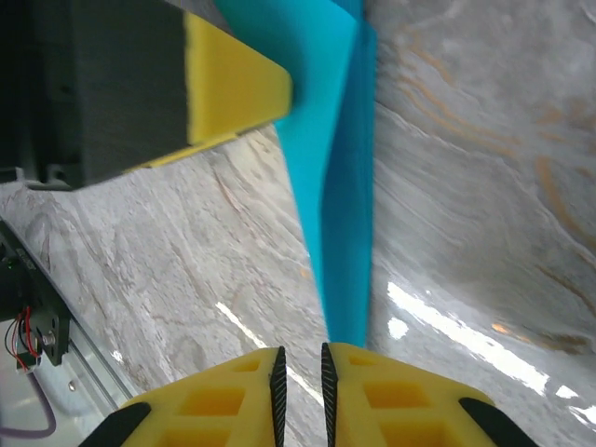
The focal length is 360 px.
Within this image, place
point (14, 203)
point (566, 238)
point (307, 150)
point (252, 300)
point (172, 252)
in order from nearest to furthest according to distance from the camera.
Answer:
point (566, 238)
point (307, 150)
point (252, 300)
point (172, 252)
point (14, 203)

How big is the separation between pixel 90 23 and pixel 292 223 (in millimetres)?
95

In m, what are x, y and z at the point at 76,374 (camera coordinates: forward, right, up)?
(0.338, -0.209, -0.142)

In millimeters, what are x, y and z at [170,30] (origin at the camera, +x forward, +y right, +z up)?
(98, -35, 53)

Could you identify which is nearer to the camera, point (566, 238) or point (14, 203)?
point (566, 238)

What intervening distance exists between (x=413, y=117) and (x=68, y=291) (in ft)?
1.12

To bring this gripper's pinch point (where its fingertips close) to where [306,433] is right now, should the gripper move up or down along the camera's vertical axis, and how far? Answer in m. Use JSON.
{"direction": "down", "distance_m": 0.061}

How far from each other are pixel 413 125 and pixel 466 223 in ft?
0.12

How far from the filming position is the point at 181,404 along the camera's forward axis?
6.4 centimetres

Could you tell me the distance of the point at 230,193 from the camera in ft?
0.58

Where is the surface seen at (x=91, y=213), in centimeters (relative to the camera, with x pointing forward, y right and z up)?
(27.6, -15.9, 0.8)

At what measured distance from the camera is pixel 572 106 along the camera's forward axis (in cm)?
9.2

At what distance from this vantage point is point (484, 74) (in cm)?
10.2

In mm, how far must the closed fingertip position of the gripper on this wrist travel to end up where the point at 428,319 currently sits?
52

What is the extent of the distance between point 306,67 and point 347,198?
0.05m

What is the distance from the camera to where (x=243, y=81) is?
112 millimetres

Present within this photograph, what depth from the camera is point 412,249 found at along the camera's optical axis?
12.3 centimetres

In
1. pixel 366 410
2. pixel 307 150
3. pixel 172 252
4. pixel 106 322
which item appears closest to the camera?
pixel 366 410

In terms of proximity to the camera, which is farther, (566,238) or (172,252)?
(172,252)

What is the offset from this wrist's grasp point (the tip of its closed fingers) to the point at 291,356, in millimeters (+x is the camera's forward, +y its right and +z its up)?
(71, -4, -25)

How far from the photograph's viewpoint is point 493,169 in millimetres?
105

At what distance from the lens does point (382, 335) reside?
134 millimetres

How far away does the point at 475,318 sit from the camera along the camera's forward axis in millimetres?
113

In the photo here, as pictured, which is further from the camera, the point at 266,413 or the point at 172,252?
the point at 172,252

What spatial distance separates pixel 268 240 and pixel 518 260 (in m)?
0.10

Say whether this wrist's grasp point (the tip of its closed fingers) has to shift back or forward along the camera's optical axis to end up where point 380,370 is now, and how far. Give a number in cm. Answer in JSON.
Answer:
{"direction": "back", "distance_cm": 1.9}

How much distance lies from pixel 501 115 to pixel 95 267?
0.29 m
